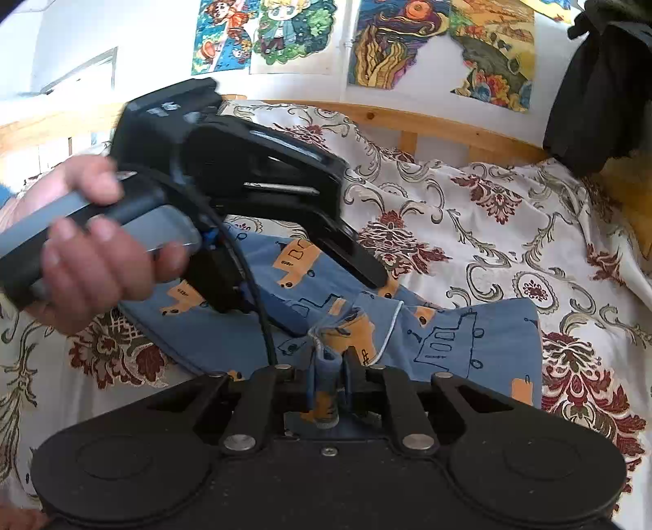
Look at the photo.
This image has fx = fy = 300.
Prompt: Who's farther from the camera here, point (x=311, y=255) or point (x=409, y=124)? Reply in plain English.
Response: My answer is point (x=409, y=124).

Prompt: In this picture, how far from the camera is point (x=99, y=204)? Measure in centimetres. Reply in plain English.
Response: It's about 11.3 centimetres away.

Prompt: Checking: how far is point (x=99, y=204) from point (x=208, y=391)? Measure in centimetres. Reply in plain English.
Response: About 10.9 centimetres.

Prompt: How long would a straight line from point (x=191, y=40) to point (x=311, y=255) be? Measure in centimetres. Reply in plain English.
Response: I'd say 102.0 centimetres.

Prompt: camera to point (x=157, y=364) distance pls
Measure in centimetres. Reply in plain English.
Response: Close to 18.5 centimetres.

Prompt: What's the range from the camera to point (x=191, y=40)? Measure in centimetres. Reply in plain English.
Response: It's 72.8 centimetres away.

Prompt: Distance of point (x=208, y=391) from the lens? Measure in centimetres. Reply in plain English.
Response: 7.6 centimetres from the camera.

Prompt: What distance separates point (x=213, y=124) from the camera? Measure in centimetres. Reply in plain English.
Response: It's about 12.5 centimetres away.

